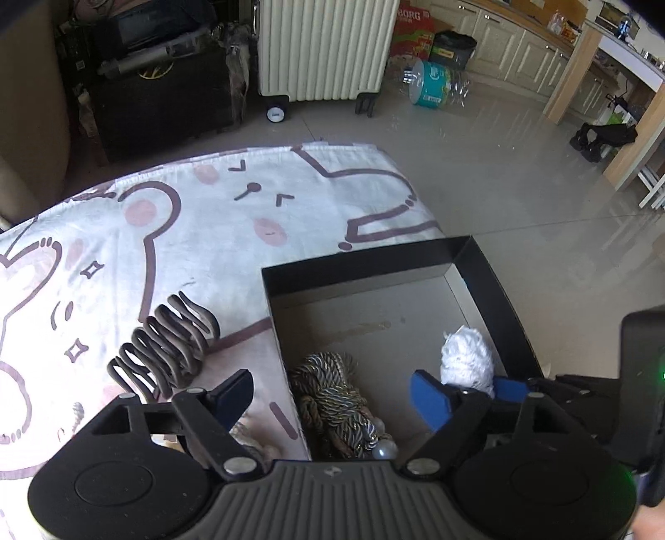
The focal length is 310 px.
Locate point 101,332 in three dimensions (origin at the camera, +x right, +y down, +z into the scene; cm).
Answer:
(-23.7, 3.0, 25.5)

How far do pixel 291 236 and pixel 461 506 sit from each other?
1.044 feet

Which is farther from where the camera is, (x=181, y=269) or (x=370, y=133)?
(x=370, y=133)

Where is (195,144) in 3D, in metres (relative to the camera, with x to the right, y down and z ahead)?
(-0.352, -0.411, 0.670)

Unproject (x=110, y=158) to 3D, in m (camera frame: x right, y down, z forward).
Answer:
(-0.560, -0.370, 0.575)

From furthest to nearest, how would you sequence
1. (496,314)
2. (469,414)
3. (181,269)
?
1. (181,269)
2. (496,314)
3. (469,414)

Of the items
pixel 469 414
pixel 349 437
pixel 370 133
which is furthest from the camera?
pixel 370 133

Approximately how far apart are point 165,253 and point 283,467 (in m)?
0.317

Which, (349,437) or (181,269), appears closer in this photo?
(349,437)

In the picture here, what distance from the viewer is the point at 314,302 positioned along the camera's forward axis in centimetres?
29.5

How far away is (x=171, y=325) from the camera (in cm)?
22.5

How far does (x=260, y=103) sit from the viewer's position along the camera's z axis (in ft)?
2.547

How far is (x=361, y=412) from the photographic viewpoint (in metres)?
0.225

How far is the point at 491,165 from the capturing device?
30.97 inches

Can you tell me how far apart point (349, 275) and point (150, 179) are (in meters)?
0.314

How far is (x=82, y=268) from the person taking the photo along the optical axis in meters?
0.286

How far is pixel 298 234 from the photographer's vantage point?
33.9 centimetres

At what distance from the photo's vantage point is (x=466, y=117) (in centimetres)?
93.1

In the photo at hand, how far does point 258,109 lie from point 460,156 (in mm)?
608

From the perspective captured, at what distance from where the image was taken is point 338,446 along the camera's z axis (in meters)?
0.208

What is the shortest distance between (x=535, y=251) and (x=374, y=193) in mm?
510

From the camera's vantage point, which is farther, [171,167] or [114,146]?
[114,146]

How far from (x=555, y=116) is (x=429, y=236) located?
5.705 ft
